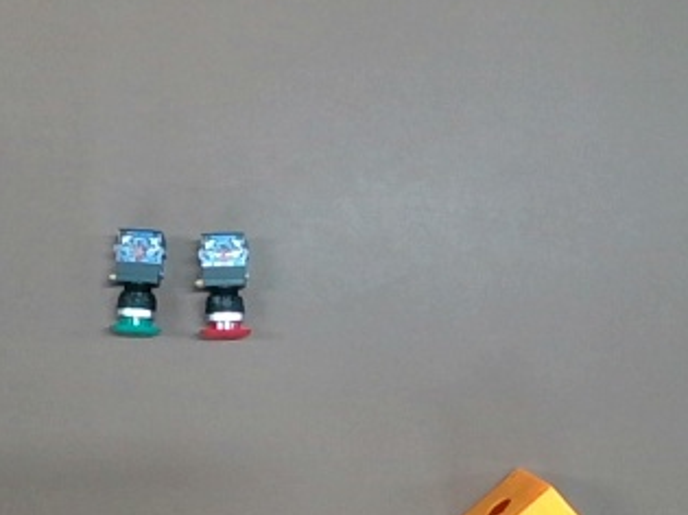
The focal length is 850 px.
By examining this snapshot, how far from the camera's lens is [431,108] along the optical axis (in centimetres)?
67.4

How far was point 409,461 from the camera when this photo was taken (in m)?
0.656

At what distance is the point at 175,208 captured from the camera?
0.648 m

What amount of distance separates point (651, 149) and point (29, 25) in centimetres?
49.1

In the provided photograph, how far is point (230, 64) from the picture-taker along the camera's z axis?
659 mm

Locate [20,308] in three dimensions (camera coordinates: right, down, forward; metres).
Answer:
(-0.250, 0.039, 0.630)

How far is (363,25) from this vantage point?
671 mm

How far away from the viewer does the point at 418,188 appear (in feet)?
2.196

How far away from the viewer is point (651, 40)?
0.695 metres

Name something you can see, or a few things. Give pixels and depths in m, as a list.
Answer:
- red button (226, 289): 0.631 m

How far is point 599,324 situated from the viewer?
2.226 ft

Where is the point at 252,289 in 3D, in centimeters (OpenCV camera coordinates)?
(-7.2, 2.5, 65.1)

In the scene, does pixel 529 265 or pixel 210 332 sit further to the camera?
pixel 529 265

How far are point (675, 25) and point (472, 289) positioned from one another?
25.8cm

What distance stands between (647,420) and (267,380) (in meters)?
0.297

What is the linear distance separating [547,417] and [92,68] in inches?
17.48
